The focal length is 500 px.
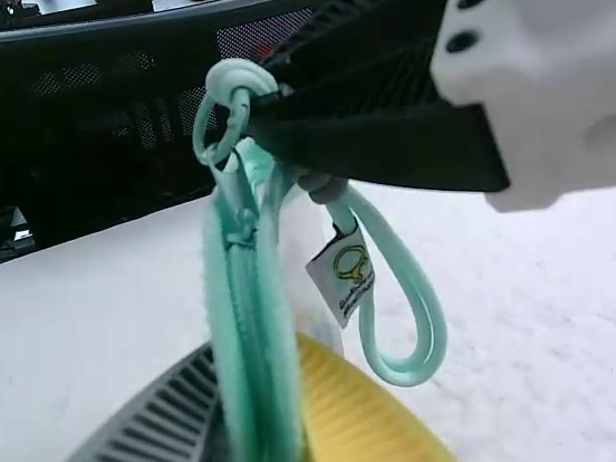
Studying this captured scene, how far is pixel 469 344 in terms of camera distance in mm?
352

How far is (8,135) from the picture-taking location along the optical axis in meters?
0.539

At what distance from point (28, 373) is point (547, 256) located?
413 millimetres

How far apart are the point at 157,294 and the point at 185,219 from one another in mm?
113

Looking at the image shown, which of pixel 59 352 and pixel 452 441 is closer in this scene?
pixel 452 441

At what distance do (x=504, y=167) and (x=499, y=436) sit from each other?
0.823 ft

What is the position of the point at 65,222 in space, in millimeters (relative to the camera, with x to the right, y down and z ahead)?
(-326, -11, 668)

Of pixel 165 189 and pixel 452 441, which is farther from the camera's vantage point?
pixel 165 189

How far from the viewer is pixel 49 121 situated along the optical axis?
21.34 inches

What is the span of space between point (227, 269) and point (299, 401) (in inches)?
1.33

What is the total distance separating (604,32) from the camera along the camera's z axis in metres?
0.074

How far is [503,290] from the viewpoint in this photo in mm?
391

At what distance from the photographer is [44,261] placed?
474 millimetres

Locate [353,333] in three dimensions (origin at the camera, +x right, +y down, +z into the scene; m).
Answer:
(0.033, 0.074, 0.367)

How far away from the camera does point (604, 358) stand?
1.091ft

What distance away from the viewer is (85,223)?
67.4cm

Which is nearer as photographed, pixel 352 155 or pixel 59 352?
pixel 352 155

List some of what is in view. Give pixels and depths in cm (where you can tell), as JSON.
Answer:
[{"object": "zipper", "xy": [250, 301], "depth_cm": 11.6}, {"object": "mint ring", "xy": [227, 105]}]
